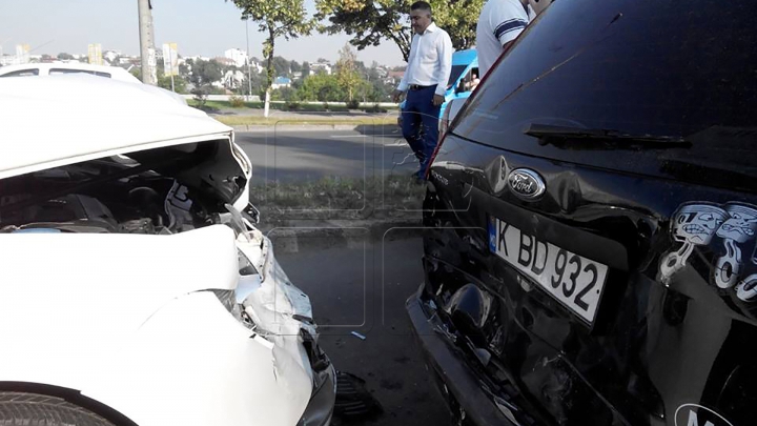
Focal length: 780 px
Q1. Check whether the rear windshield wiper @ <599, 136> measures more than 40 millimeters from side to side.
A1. No

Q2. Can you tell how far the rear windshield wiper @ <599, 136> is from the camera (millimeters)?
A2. 1787 millimeters

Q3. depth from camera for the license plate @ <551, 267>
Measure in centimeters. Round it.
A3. 183 centimeters

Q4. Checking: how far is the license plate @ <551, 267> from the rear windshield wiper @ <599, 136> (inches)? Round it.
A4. 13 inches

